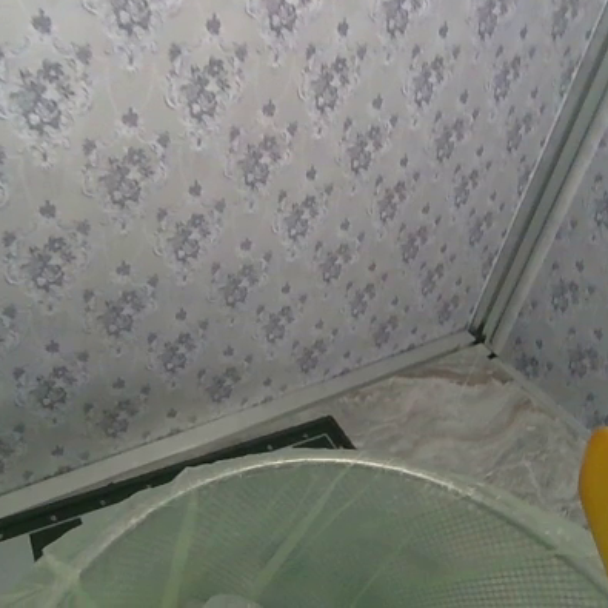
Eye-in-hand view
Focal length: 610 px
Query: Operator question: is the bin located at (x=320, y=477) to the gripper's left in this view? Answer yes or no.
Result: no
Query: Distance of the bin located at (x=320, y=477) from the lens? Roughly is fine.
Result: 274mm
